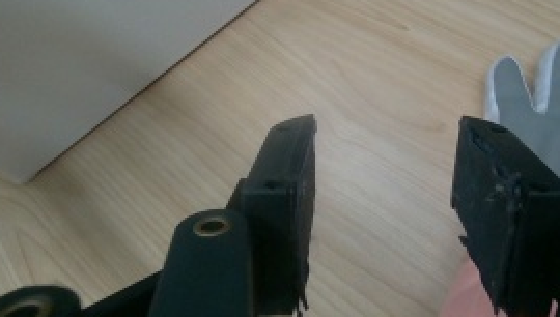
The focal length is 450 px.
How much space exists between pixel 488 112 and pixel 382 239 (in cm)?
9.9

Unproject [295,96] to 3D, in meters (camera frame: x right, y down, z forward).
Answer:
(0.012, -0.044, 0.318)

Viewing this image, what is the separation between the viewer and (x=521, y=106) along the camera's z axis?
9.52 inches

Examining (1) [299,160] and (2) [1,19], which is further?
(2) [1,19]

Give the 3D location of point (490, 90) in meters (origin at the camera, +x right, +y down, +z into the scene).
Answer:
(0.129, -0.042, 0.260)

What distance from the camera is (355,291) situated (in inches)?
9.47

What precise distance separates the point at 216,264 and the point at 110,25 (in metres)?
0.279

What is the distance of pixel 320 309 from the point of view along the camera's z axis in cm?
24.0

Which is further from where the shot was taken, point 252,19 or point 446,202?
point 252,19

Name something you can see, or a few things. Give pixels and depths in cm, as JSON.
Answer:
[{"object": "white box", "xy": [98, 1], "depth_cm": 29.0}]

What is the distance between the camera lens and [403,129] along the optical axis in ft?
0.931

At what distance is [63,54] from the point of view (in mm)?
295

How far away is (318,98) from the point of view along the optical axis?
31.3 centimetres

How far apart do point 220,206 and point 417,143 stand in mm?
129

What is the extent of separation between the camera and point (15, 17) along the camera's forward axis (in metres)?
0.265

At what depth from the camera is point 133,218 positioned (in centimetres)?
29.8

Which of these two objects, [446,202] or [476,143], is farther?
[446,202]

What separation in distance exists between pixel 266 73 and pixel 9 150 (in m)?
0.172
